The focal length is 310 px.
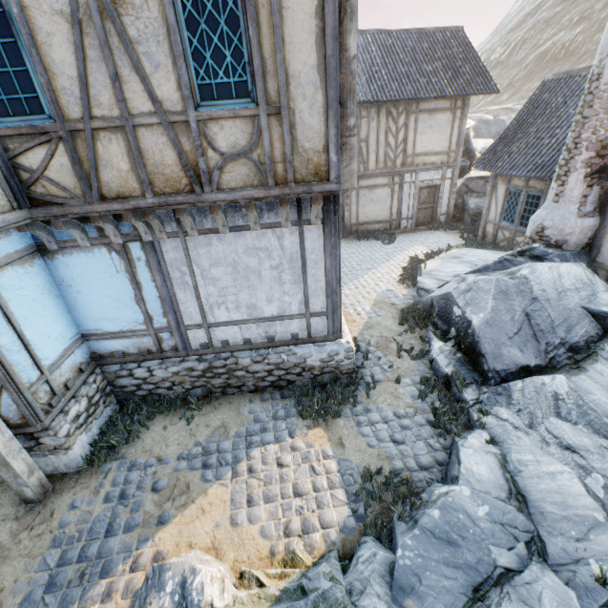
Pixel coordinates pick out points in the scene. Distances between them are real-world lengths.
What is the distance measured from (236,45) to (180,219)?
2.47 meters

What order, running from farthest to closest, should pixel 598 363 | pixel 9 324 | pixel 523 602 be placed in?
pixel 598 363
pixel 9 324
pixel 523 602

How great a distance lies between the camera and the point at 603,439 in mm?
4682

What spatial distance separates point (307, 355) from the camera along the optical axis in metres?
6.18

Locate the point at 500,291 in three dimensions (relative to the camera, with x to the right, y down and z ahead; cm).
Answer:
(440, -28, 684)

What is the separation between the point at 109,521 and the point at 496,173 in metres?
14.7

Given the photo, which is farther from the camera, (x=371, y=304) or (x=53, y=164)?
(x=371, y=304)

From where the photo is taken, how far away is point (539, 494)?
4.10 meters

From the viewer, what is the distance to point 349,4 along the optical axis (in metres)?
3.50

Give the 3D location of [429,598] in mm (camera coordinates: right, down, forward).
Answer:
(1344, 3171, 3290)

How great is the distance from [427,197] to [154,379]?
1495 cm

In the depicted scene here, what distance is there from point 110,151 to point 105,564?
17.6ft

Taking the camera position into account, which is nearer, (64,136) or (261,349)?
(64,136)

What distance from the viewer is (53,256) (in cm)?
507

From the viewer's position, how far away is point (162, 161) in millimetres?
4026

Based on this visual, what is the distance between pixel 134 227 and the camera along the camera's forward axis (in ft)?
16.3

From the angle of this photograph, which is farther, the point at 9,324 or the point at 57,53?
the point at 9,324

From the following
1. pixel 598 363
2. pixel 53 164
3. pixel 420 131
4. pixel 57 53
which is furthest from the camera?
pixel 420 131

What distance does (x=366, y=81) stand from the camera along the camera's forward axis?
13022 mm

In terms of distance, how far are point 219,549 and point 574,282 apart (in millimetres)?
9097

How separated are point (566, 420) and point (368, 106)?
13325 mm

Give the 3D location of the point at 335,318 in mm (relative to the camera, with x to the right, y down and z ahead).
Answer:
(625, 285, 6064)

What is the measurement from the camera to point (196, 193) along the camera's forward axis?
421 centimetres
